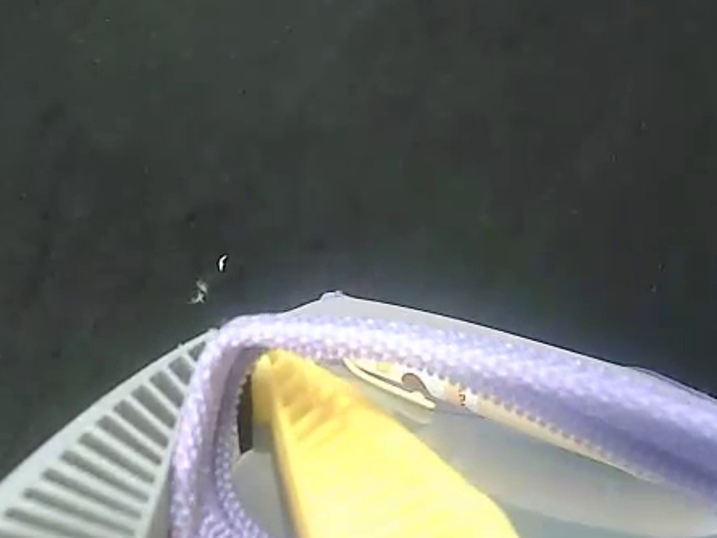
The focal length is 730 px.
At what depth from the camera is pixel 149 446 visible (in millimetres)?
99

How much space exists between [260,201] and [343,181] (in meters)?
0.033

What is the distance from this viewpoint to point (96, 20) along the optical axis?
0.901 feet

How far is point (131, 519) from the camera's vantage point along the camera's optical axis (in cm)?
8.7

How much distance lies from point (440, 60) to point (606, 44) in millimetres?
69

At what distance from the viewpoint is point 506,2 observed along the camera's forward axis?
0.299 m

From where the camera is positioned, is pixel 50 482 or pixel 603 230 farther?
pixel 603 230

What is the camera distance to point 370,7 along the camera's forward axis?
0.957 feet

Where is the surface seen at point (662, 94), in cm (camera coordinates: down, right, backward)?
(-7.1, 12.3, -30.6)

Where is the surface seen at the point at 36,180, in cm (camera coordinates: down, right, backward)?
(-3.3, -12.1, -26.8)

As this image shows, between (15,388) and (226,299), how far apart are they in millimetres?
83

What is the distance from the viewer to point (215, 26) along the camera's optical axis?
0.925ft

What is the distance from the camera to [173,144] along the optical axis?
0.907 ft

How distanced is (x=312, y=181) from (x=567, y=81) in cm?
11.1

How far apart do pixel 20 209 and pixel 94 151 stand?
1.37 inches

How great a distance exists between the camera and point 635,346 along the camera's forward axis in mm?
296

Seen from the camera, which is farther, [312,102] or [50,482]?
[312,102]

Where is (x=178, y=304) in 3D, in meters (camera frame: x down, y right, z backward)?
(0.013, -0.068, -0.273)

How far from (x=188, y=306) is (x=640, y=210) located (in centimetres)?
18.1

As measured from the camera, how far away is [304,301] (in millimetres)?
279

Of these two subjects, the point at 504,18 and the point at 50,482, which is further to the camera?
the point at 504,18
